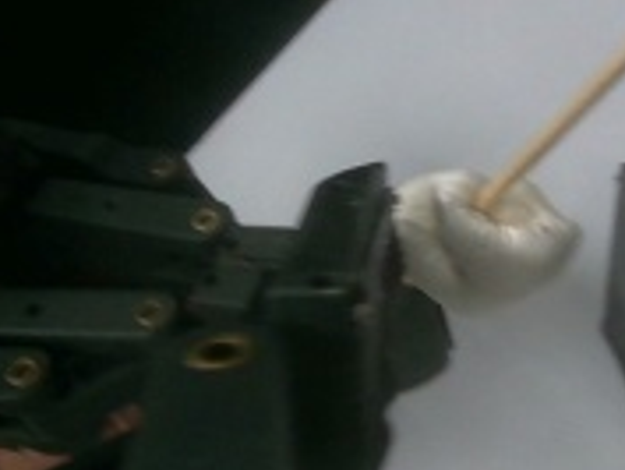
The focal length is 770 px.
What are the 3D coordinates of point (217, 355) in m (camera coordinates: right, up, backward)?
(-0.008, -0.011, -0.074)

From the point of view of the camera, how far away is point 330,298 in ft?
0.24

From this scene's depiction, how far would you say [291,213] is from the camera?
350mm

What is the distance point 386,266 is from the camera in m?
0.09

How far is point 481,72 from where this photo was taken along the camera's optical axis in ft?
0.99

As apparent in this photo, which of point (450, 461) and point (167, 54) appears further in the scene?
point (167, 54)

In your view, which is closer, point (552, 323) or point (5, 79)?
point (552, 323)

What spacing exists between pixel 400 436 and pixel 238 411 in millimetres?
181

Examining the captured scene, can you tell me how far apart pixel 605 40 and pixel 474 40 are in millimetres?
69

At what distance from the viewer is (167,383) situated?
0.07 metres

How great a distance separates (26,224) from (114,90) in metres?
0.58

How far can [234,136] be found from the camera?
443 millimetres

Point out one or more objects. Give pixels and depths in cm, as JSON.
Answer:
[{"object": "marshmallow", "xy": [485, 231], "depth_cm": 12.2}]

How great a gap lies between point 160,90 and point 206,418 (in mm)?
679

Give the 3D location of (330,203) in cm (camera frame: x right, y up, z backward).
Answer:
(0.2, 0.4, -9.1)

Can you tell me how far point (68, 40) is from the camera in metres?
0.69

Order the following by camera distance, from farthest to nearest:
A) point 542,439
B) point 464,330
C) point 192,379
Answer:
point 464,330 > point 542,439 > point 192,379

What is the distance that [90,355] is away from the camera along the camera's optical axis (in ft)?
0.46
